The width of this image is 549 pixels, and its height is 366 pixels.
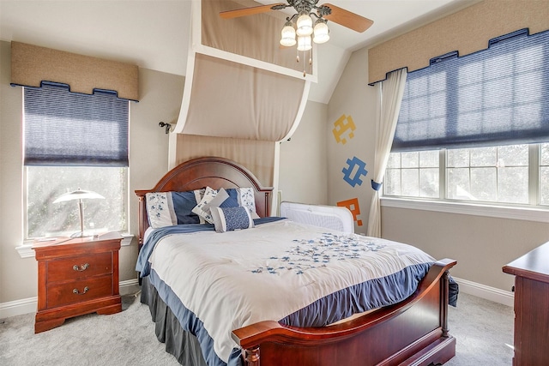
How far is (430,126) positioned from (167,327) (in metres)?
3.40

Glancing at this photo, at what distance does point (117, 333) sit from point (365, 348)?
1930 mm

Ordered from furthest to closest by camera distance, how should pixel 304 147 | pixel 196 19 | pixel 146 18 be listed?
1. pixel 304 147
2. pixel 146 18
3. pixel 196 19

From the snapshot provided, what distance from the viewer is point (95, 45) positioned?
282 centimetres

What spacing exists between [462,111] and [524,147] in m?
0.67

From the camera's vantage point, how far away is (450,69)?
10.6 ft

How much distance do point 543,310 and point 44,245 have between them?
10.5 feet

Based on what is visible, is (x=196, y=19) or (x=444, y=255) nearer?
(x=196, y=19)

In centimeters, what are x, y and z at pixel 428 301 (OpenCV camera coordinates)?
(100, 77, 186)

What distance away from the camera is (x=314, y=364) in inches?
50.4

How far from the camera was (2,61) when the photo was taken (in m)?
2.53

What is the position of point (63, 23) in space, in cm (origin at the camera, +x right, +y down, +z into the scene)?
(-188, -142, 256)

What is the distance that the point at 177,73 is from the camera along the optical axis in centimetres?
334

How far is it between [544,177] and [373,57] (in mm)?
2348

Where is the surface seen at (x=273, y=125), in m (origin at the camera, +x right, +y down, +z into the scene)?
(-0.02, -0.72, 3.58)

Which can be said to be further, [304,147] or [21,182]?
[304,147]

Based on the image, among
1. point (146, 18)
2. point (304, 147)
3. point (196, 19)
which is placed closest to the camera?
point (196, 19)

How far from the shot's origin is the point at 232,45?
256 cm

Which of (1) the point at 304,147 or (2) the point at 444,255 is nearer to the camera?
(2) the point at 444,255

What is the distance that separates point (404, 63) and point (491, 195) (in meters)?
1.81

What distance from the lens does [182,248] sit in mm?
2055

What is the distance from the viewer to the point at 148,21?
2.83 metres

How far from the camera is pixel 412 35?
3.43 m
